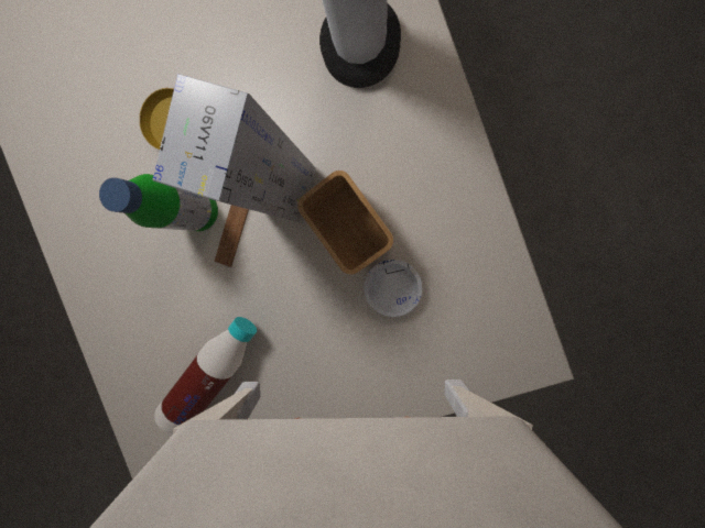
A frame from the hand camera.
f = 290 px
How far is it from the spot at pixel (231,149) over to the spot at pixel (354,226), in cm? 18
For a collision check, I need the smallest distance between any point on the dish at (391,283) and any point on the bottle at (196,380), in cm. 14
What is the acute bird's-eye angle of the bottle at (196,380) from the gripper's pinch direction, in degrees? 51
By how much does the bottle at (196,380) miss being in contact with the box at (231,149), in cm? 13
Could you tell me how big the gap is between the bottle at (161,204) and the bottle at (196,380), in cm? 12
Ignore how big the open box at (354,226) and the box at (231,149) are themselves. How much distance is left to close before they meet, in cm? 1
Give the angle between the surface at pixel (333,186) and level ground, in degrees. 89
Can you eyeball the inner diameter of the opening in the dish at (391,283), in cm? 6
